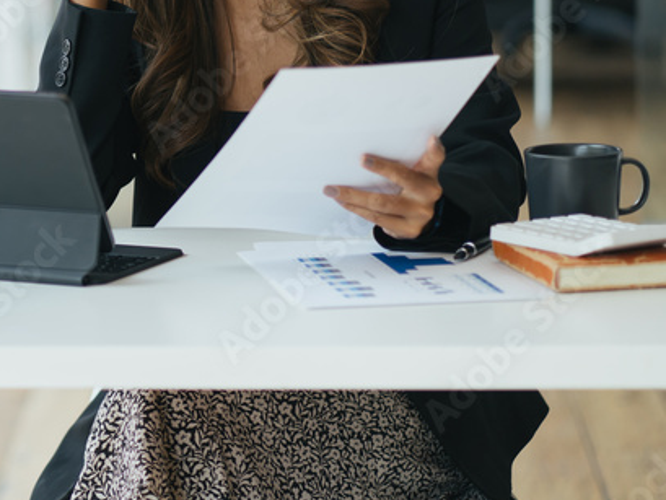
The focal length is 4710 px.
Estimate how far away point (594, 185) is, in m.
4.980
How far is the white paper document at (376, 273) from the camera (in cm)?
482.3
